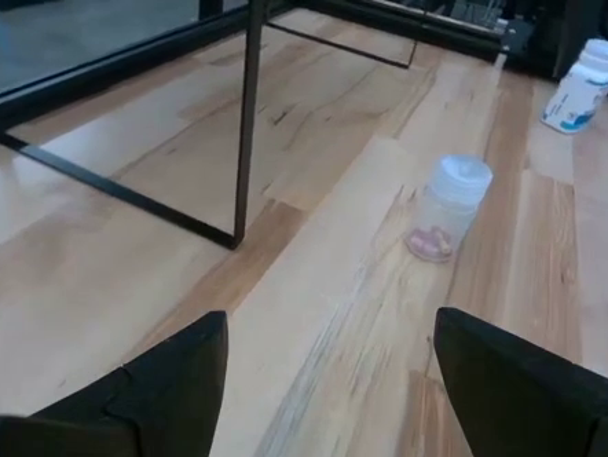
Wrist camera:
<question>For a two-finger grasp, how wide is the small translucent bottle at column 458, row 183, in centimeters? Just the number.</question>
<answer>3.3</answer>
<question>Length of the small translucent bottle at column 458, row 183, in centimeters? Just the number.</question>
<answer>6.8</answer>
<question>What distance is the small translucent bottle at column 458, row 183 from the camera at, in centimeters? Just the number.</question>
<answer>25.1</answer>
